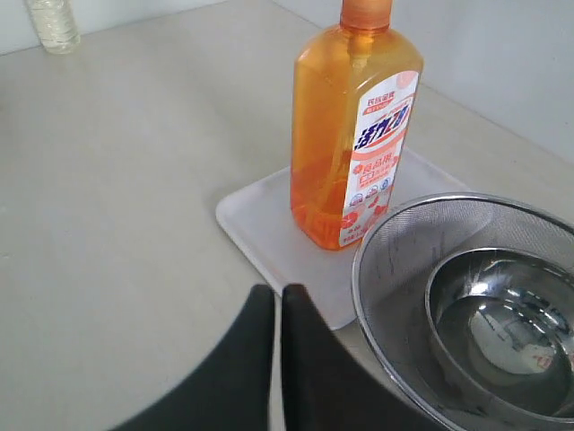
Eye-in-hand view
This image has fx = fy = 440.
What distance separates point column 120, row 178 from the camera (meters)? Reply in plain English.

The distance between the lens and point column 120, row 178 is 0.548 meters.

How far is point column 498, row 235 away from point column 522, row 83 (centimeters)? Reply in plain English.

A string stretched from point column 498, row 235 to point column 522, row 83 would measure 27.1 centimeters.

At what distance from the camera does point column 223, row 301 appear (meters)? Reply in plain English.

From where the picture was taken, point column 223, row 301 is about 0.417 meters away.

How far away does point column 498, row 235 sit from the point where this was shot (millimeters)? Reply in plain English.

Along the camera's viewing axis, point column 498, row 235 is 408 millimeters out.

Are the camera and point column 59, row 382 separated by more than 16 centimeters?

yes

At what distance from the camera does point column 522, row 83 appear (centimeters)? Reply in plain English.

Relative to the camera, point column 522, row 83 sits at a depth of 57.6 centimeters.

